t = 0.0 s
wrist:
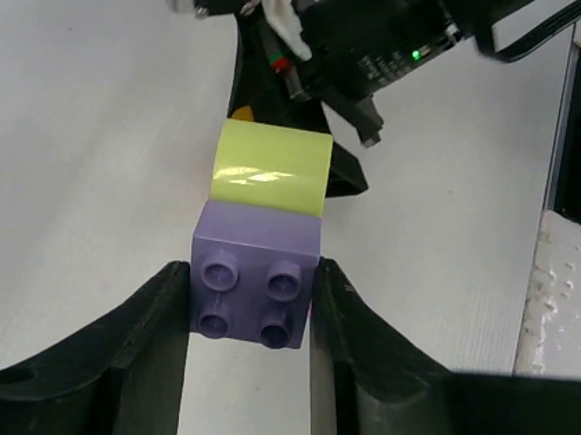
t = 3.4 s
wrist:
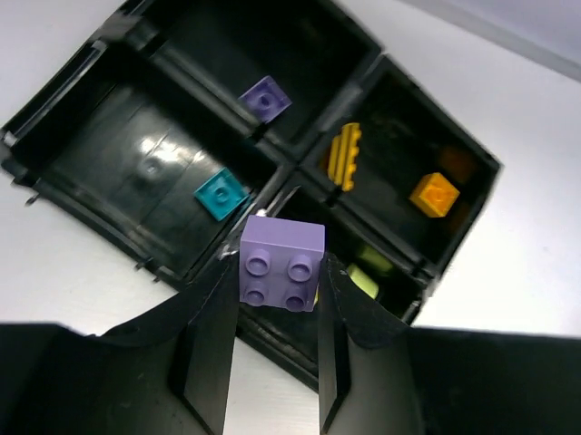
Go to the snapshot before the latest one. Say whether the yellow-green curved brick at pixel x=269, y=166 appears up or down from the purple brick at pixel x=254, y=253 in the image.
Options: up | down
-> up
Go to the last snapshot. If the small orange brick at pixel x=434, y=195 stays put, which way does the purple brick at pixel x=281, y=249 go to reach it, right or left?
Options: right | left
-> right
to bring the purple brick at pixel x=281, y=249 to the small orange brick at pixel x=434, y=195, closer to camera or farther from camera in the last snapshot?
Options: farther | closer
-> farther
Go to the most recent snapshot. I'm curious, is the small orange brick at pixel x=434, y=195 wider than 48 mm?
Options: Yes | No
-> No
